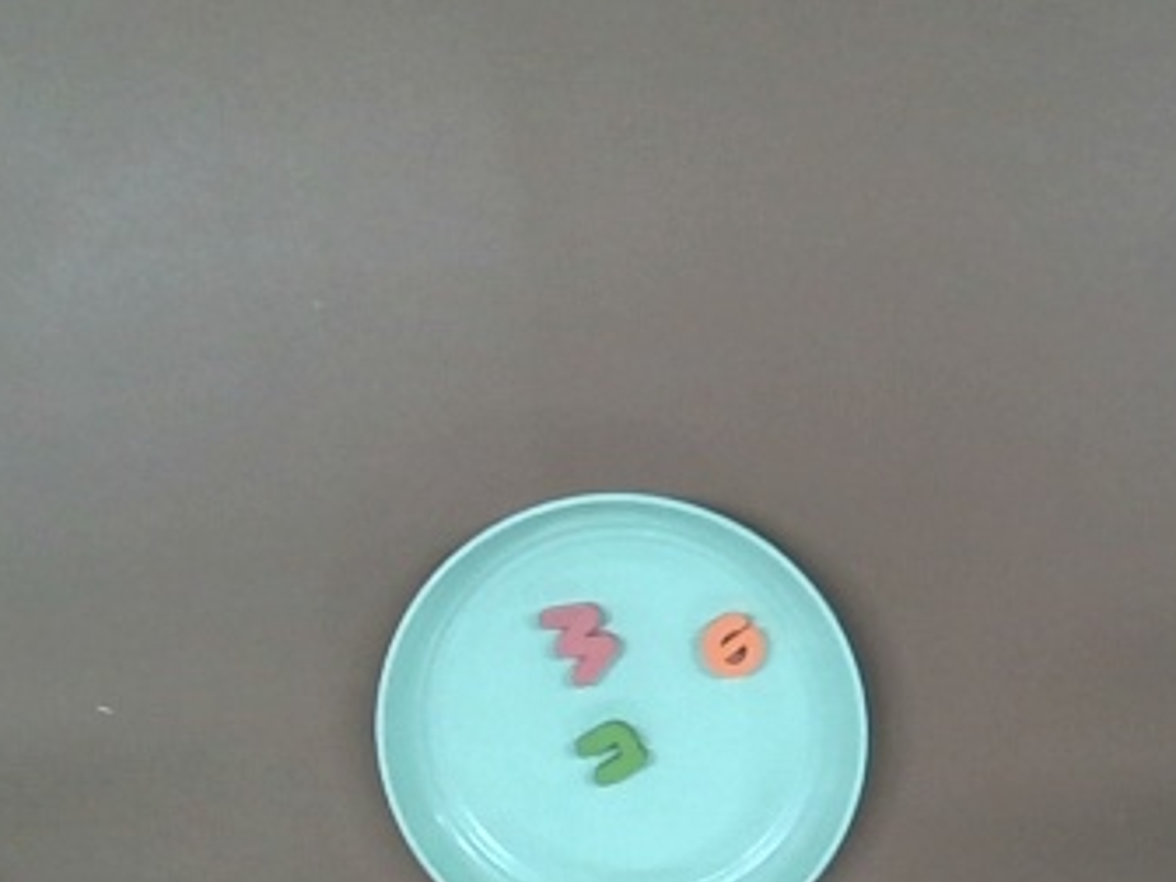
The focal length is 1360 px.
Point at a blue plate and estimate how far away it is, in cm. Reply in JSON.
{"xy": [628, 813], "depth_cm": 57.4}
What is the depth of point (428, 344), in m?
0.544
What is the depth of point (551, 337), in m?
0.542
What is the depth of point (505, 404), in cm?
54.7
